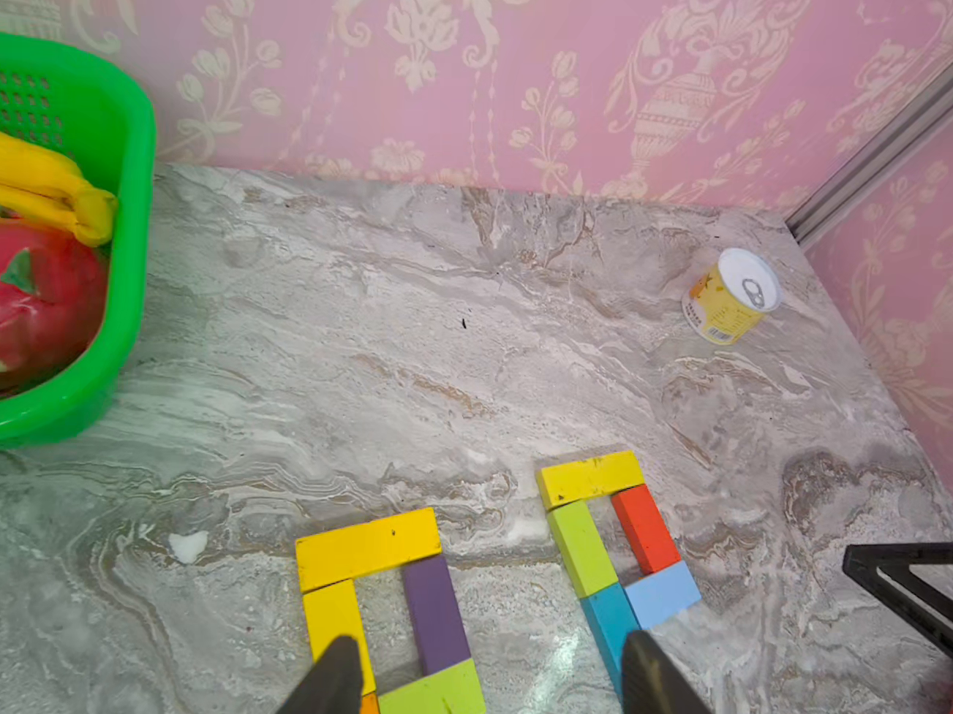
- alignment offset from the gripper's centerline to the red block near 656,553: 13 cm right, then 20 cm down
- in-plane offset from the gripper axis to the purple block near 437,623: 3 cm left, then 18 cm down
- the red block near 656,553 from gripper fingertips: 32 cm
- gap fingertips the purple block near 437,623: 24 cm
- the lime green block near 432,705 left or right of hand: left
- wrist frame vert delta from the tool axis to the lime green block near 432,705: 20 cm down
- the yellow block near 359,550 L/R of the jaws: left
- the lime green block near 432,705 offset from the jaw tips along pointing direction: 11 cm
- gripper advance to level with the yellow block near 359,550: 17 cm
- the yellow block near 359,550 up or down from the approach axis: down
